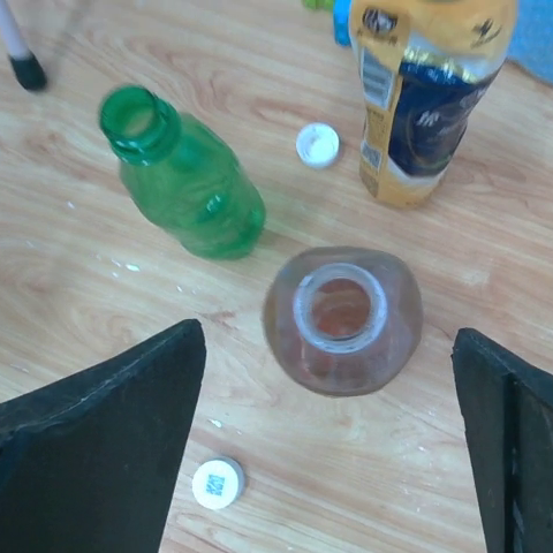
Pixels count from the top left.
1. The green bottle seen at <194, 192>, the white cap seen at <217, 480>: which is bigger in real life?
green bottle
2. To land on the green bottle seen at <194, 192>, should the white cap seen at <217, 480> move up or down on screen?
up
